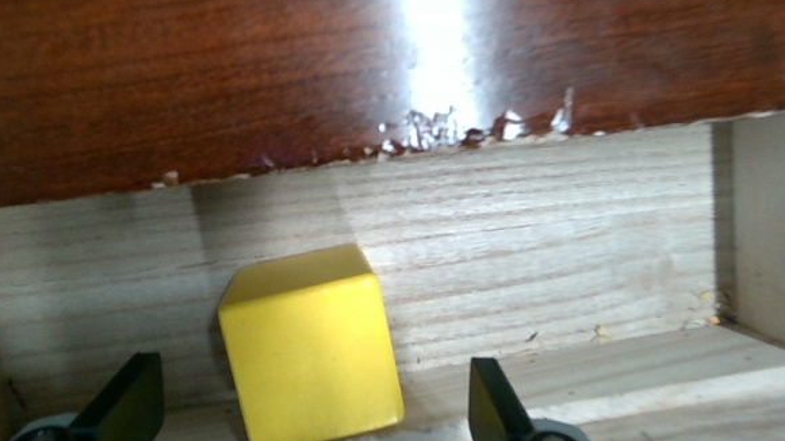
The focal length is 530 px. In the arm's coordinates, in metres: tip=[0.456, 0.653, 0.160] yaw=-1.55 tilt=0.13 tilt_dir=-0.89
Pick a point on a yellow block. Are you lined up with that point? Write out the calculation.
Yellow block: at (302, 318)
Going straight down, the gripper lands at: (320, 368)
Gap right in the picture ≈ -0.006 m
Gap up in the picture ≈ 0.016 m
Picture right, in the arm's axes = (cos(yaw), sin(yaw)) = (cos(-1.55), sin(-1.55)) = (0.021, -1.000)
Picture up, in the arm's axes = (-sin(yaw), cos(yaw)) = (1.000, 0.021)
Move = gap right × picture right + gap up × picture up = -0.006 × (0.021, -1.000) + 0.016 × (1.000, 0.021) = (0.016, 0.006) m
New position = tip + move = (0.456, 0.653) + (0.016, 0.006) = (0.472, 0.659) m
Distance to move = √(0.016² + 0.006²) = 0.017 m
Lined up (within 0.02 m)? 0.017 < 0.02, so yes
